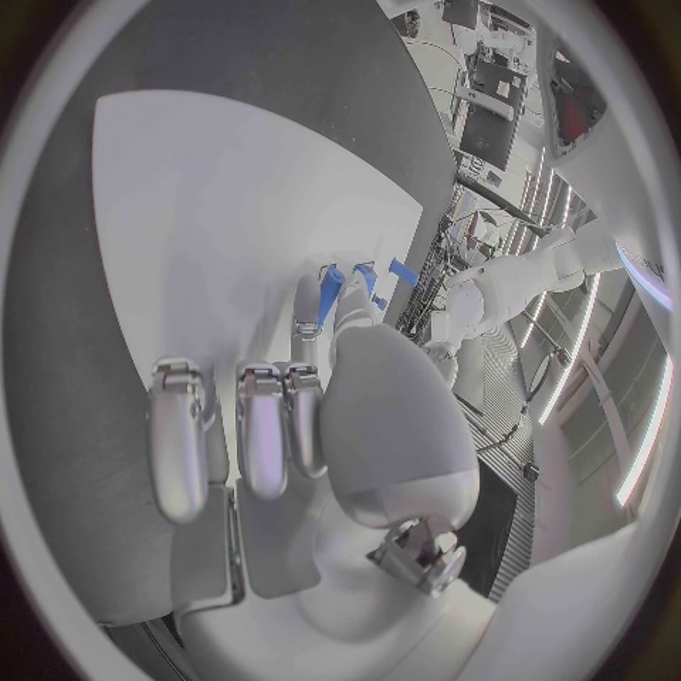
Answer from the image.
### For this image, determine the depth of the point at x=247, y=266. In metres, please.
Roughly 0.094 m

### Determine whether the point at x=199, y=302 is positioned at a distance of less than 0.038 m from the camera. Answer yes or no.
No

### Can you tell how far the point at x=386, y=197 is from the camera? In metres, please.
Roughly 0.178 m

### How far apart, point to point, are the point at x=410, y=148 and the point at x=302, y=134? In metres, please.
Roughly 0.173 m

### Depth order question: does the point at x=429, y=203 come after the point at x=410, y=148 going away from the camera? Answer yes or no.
Yes

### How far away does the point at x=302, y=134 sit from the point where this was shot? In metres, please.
Roughly 0.079 m

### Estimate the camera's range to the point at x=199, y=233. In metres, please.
Roughly 0.066 m

